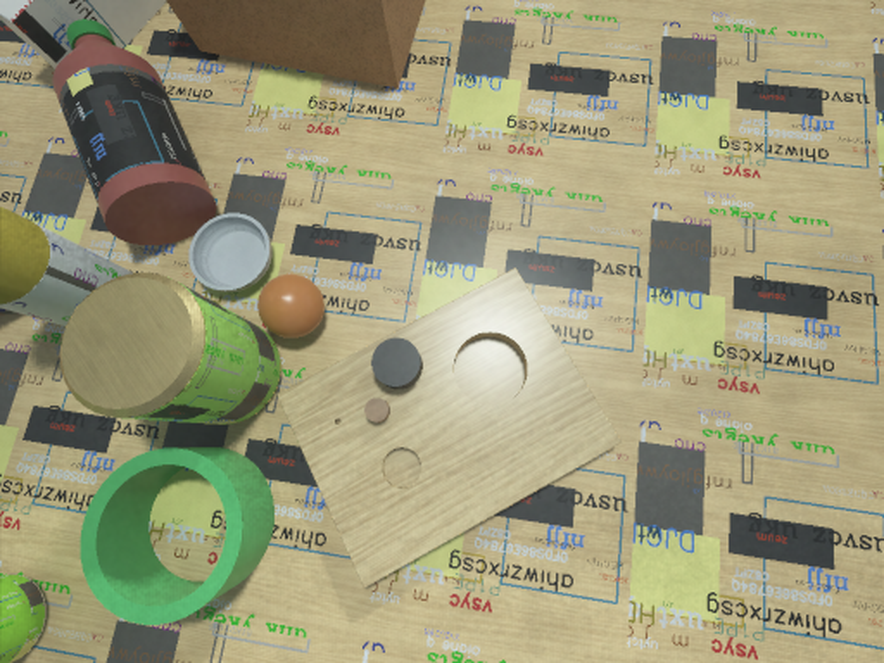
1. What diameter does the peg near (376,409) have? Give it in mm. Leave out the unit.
15
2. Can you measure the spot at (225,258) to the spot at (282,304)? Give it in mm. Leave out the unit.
87
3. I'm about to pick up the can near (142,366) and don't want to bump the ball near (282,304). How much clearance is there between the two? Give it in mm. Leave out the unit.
5
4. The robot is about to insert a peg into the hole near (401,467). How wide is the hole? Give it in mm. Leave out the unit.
25
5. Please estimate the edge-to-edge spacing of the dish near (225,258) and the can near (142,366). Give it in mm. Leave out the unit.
18
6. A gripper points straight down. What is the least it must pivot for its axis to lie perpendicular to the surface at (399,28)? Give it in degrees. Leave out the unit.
90
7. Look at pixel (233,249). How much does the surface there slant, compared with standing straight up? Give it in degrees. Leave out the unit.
90
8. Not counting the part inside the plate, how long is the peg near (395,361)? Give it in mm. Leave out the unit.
18
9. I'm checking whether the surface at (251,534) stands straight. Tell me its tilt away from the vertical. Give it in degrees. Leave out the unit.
0
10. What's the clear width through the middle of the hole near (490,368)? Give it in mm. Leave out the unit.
49
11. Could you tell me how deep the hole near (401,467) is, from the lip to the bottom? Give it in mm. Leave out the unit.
8
